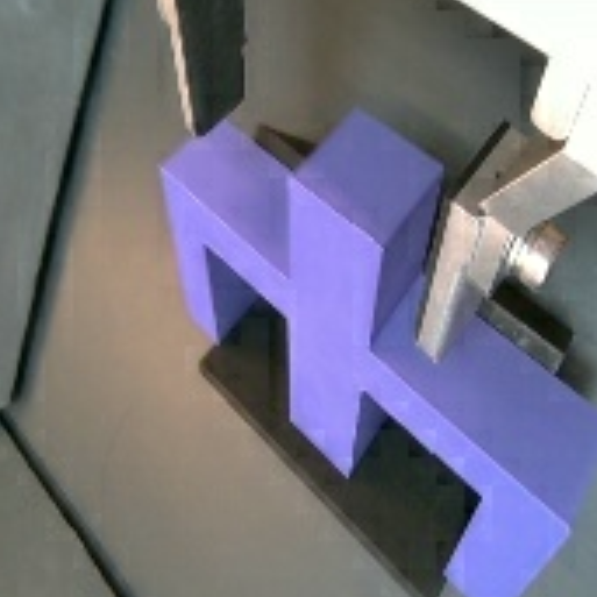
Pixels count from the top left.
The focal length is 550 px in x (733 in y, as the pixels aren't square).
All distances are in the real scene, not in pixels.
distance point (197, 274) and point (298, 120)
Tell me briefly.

Roughly 7.4 cm in a straight line.

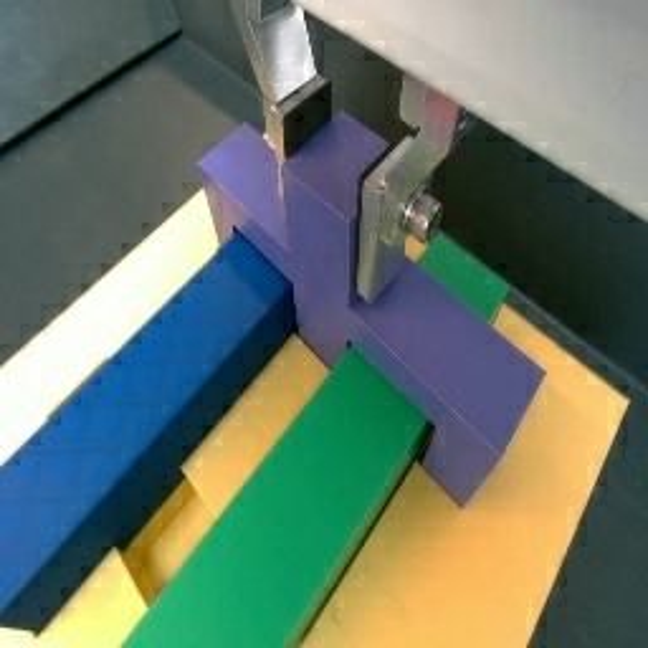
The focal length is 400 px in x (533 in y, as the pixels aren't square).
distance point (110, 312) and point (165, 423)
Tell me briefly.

Roughly 8.2 cm in a straight line.

